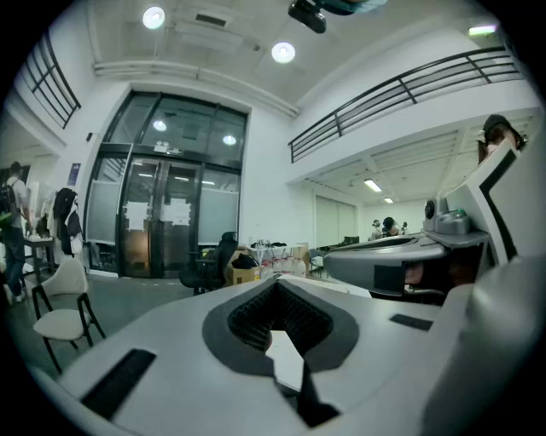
Looking through the camera, the spot at pixel x=179, y=189 is about 2.29 m away.
The spot at pixel x=299, y=152 is more remote from the camera than the spot at pixel x=340, y=121 by 0.98 m.
The distance of the spot at pixel x=299, y=152 from the spot at pixel x=205, y=120 is about 2.58 m.
Ranking the spot at pixel x=319, y=252 and the spot at pixel x=205, y=120 by depth, the farther comes out as the spot at pixel x=319, y=252.
The segment joining the spot at pixel x=269, y=266 and the spot at pixel x=188, y=201 has a length of 2.09 m.
The direct distance between the spot at pixel x=319, y=252 and the spot at pixel x=340, y=121 works out to 3.52 m.
The range from the camera to the spot at pixel x=269, y=266 is 2.22 m.
